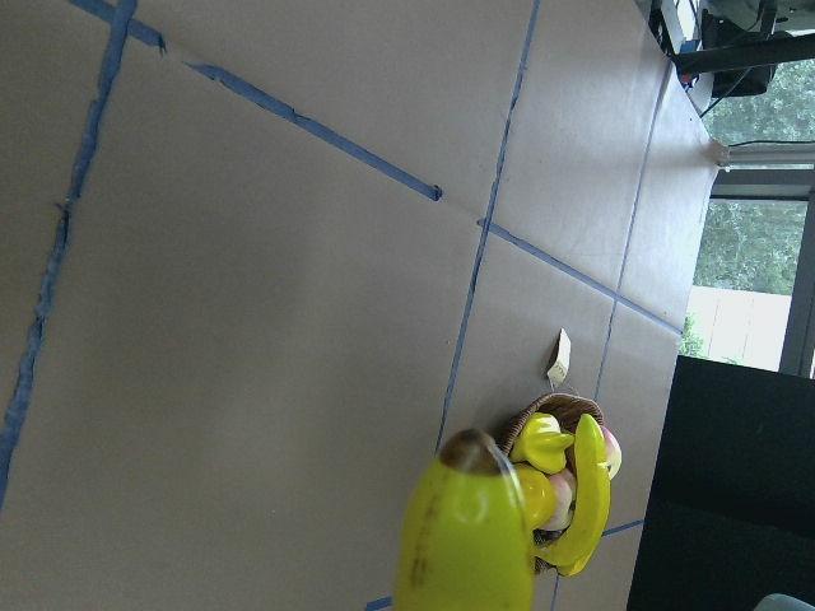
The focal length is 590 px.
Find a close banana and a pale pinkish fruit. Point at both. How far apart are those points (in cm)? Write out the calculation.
Close banana: at (569, 550), depth ~ 69.8 cm
Pale pinkish fruit: at (564, 484), depth ~ 70.1 cm
Offset in the image plane ~ 7.8 cm
Depth offset = 70.1 - 69.8 = 0.3 cm
Total distance = sqrt(offset in the image plane**2 + depth offset**2) = sqrt(7.8**2 + 0.3**2) = 7.8 cm
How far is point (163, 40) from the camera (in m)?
0.346
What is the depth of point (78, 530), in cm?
34.6
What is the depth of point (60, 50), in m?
0.306
